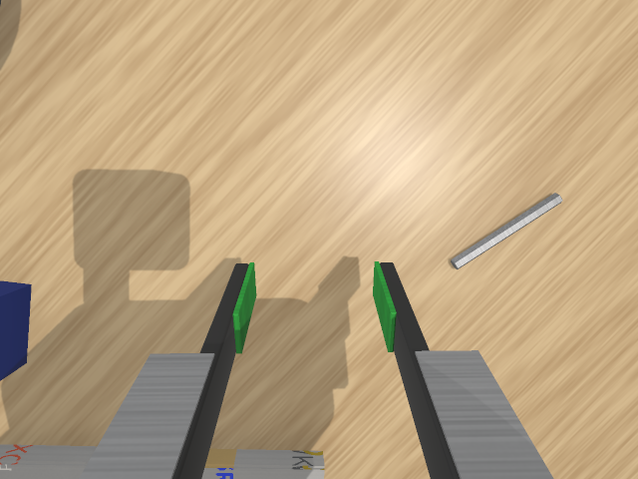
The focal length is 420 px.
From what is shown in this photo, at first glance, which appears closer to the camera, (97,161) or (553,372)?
(97,161)

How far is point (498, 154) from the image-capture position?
0.573ft

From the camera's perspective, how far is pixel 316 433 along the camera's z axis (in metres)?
0.185

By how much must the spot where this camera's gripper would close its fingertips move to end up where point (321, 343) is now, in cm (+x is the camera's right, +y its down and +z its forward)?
(0.3, 3.1, 3.0)

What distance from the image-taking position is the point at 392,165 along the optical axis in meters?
0.172

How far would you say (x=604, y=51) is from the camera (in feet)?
0.565

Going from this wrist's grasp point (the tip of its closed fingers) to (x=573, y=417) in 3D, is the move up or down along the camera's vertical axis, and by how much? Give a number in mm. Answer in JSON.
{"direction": "down", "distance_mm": 68}

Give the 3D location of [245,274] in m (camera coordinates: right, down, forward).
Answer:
(-0.024, 0.012, 0.138)

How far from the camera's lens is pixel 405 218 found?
0.175m

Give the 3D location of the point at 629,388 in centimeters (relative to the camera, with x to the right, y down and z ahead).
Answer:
(14.3, 6.8, 19.3)

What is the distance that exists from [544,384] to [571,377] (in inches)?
0.50

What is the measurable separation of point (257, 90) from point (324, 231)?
0.062 metres

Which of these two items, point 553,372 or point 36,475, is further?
point 553,372

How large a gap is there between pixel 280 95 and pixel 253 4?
3.5 centimetres

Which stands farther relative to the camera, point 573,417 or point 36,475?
point 573,417

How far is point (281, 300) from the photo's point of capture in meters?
0.176

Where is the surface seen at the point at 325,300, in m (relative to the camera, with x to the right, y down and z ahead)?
(0.003, 0.026, 0.178)

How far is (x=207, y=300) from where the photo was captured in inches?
6.86

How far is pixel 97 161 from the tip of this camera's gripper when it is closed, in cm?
9.7

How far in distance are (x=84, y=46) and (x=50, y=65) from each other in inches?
0.58

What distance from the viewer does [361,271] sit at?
17.7 cm

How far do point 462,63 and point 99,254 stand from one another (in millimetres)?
165

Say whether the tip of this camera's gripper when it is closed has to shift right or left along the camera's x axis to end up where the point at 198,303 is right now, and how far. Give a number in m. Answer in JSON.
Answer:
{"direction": "left", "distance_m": 0.048}

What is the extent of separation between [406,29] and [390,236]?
82mm

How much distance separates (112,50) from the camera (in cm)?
16.0
